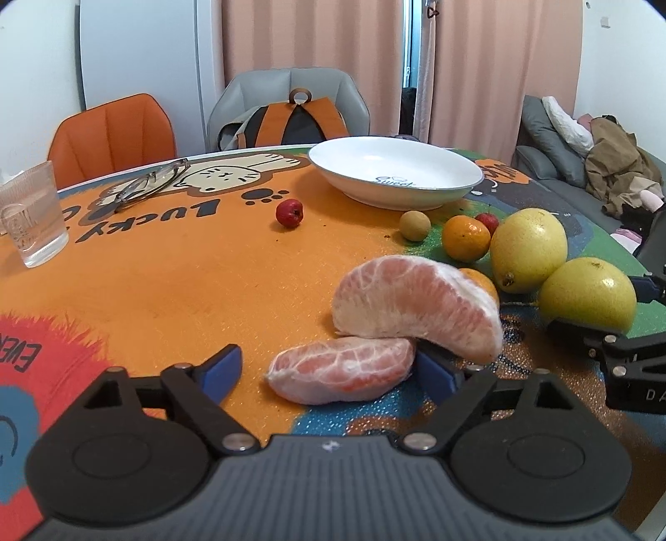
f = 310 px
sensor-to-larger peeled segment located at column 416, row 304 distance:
14.4 centimeters
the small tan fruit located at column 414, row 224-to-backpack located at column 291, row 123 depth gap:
49.0 centimeters
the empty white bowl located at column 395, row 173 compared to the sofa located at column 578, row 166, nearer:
The empty white bowl
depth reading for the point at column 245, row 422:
13.0 centimeters
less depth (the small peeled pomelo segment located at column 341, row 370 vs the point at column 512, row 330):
The small peeled pomelo segment located at column 341, row 370
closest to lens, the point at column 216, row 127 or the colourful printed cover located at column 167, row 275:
The colourful printed cover located at column 167, row 275
